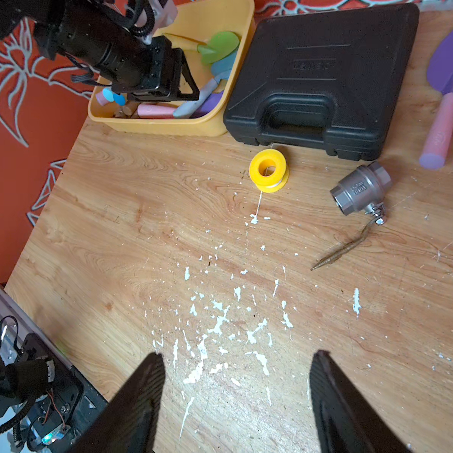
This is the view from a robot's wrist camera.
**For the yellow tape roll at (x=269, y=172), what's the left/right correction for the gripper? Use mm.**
48 millimeters to the right

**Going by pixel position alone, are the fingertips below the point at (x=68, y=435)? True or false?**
false

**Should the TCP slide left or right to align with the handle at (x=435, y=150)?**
right

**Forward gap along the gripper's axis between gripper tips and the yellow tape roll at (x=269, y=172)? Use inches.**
13.4 inches

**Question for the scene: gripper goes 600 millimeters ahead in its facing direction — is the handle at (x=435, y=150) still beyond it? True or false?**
false

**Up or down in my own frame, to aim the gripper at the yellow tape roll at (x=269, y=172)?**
down

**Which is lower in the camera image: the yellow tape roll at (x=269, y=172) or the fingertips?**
the fingertips

